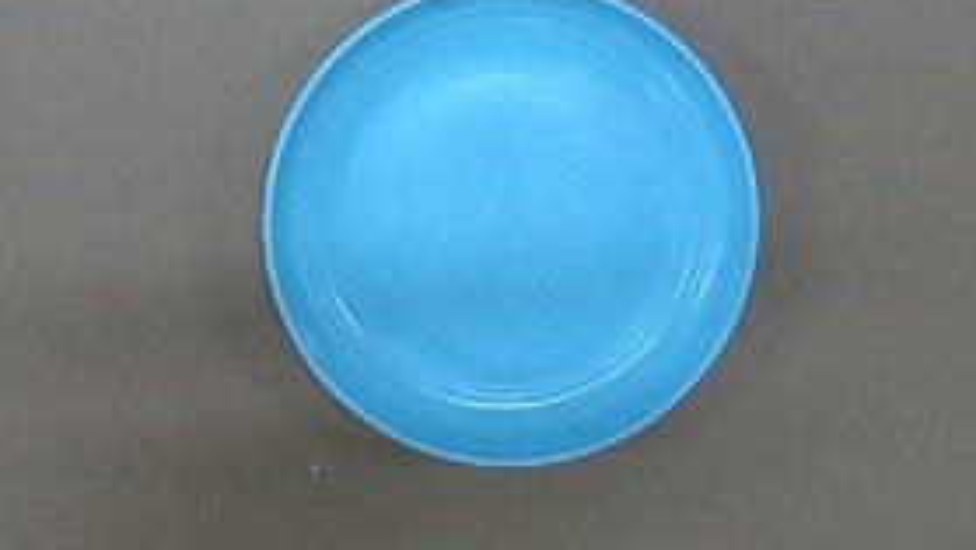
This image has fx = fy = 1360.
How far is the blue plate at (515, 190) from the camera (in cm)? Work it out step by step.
Actual size ≈ 19.7 cm
Edge pixels: (264, 222), (757, 222)
Size in the image = 757 − 264 = 493 px
Depth = focal length × actual size / size in the image = 1360 × 19.7 / 493 = 54.3 cm
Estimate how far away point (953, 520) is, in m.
0.575
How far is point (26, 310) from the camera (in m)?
0.567
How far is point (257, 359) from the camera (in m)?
0.569
